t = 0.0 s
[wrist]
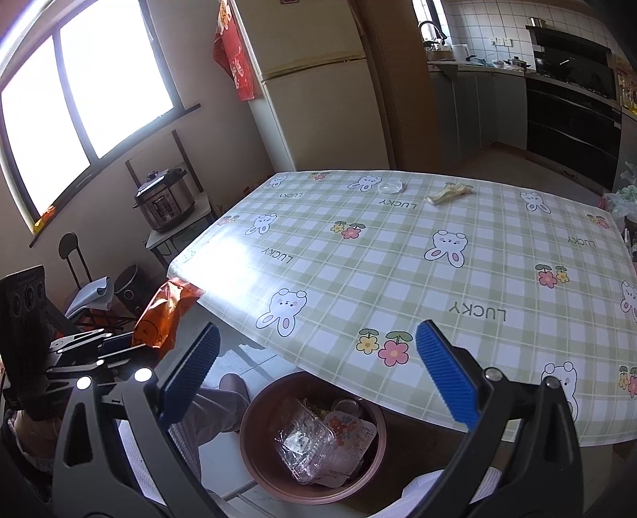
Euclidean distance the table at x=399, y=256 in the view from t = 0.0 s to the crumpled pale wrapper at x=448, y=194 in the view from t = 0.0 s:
0.23 m
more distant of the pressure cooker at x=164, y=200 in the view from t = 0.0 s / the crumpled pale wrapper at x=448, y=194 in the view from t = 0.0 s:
the pressure cooker
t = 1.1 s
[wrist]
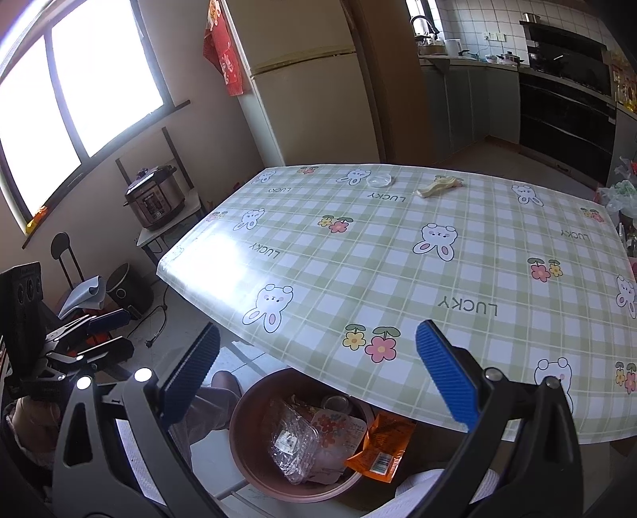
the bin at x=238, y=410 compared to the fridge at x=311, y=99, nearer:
the bin
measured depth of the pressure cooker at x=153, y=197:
0.90 m
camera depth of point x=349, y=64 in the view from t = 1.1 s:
0.80 m
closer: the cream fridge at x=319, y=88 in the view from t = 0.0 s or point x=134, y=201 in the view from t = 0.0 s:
the cream fridge at x=319, y=88 in the view from t = 0.0 s
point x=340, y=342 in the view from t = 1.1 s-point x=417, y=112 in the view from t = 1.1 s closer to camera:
point x=340, y=342 in the view from t = 1.1 s
